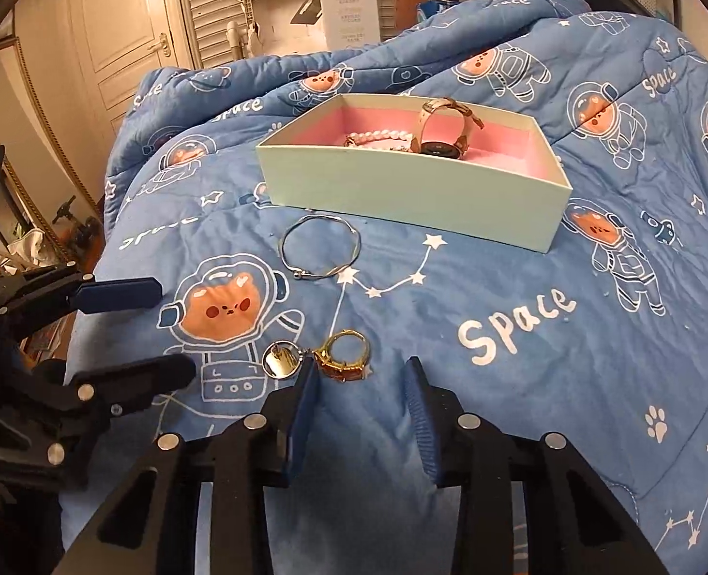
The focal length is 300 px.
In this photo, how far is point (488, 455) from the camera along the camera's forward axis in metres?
0.061

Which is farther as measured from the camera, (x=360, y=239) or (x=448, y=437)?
(x=360, y=239)

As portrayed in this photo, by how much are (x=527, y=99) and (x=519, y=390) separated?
298 millimetres

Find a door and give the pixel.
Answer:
(119,39)

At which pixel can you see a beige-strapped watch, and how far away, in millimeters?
(445, 131), 259 millimeters

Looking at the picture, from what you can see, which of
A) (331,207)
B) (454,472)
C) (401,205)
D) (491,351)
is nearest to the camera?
(454,472)

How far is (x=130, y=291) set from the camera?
0.136 m

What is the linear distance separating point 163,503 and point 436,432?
7.3 cm

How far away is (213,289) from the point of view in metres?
0.158

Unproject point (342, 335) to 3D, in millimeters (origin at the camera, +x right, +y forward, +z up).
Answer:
(-5, 136, -22)

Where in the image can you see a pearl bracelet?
(385, 137)

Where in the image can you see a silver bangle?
[320, 253]

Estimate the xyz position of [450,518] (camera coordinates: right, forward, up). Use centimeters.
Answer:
(3.5, 8.0, -8.5)

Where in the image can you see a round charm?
[281, 361]

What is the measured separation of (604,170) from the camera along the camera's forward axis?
208 mm

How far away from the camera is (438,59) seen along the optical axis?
0.286m

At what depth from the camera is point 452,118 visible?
0.246 meters

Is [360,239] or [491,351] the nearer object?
[491,351]

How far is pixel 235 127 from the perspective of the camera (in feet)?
0.995

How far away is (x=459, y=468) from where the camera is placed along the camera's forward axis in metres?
0.063

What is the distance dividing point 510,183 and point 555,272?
5.9 centimetres

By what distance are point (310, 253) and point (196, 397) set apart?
0.338ft
